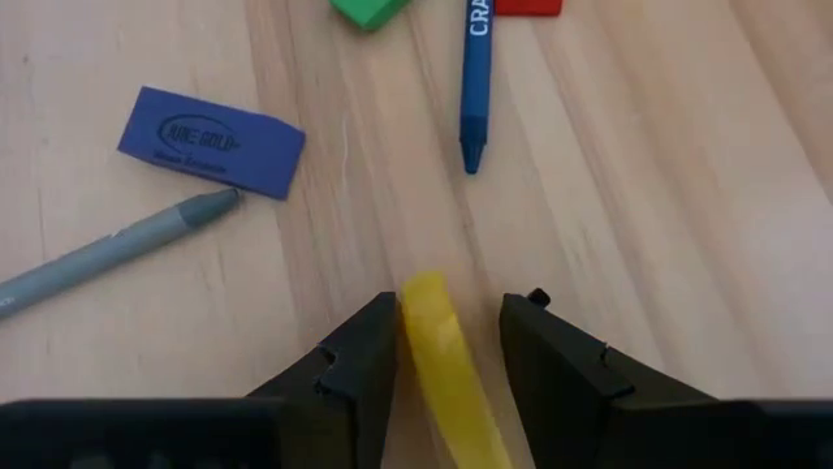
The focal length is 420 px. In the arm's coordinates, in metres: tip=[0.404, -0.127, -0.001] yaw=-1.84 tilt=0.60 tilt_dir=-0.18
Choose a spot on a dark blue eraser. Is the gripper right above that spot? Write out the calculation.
Dark blue eraser: at (229, 145)
Going straight down, the gripper lands at: (453, 310)
Gap right in the picture ≈ -0.062 m
Gap up in the picture ≈ 0.044 m
Picture right, in the arm's axes = (cos(yaw), sin(yaw)) = (cos(-1.84), sin(-1.84)) = (-0.266, -0.964)
Picture up, in the arm's axes = (-sin(yaw), cos(yaw)) = (0.964, -0.266)
Move = gap right × picture right + gap up × picture up = -0.062 × (-0.266, -0.964) + 0.044 × (0.964, -0.266) = (0.059, 0.048) m
Target = tip + move = (0.404, -0.127) + (0.059, 0.048) = (0.463, -0.079) m
Length of the move = √(0.059² + 0.048²) = 0.076 m
Lined up (within 0.02 m)? 0.076 ≥ 0.02, so no
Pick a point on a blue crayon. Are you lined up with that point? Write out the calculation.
Blue crayon: at (482, 26)
Going straight down, the gripper lands at: (453, 310)
Gap right in the picture ≈ 0.009 m
Gap up in the picture ≈ 0.079 m
Picture right, in the arm's axes = (cos(yaw), sin(yaw)) = (cos(-1.84), sin(-1.84)) = (-0.266, -0.964)
Picture up, in the arm's axes = (-sin(yaw), cos(yaw)) = (0.964, -0.266)
Move = gap right × picture right + gap up × picture up = 0.009 × (-0.266, -0.964) + 0.079 × (0.964, -0.266) = (0.074, -0.030) m
Target = tip + move = (0.404, -0.127) + (0.074, -0.030) = (0.478, -0.157) m
Length of the move = √(0.074² + (-0.030)²) = 0.080 m
Lined up (within 0.02 m)? 0.080 ≥ 0.02, so no
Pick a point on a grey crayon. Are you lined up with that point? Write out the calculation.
Grey crayon: at (65, 272)
Going straight down, the gripper lands at: (453, 310)
Gap right in the picture ≈ -0.106 m
Gap up in the picture ≈ 0.009 m
Picture right, in the arm's axes = (cos(yaw), sin(yaw)) = (cos(-1.84), sin(-1.84)) = (-0.266, -0.964)
Picture up, in the arm's axes = (-sin(yaw), cos(yaw)) = (0.964, -0.266)
Move = gap right × picture right + gap up × picture up = -0.106 × (-0.266, -0.964) + 0.009 × (0.964, -0.266) = (0.037, 0.100) m
Target = tip + move = (0.404, -0.127) + (0.037, 0.100) = (0.441, -0.027) m
Length of the move = √(0.037² + 0.100²) = 0.107 m
Lined up (within 0.02 m)? 0.107 ≥ 0.02, so no
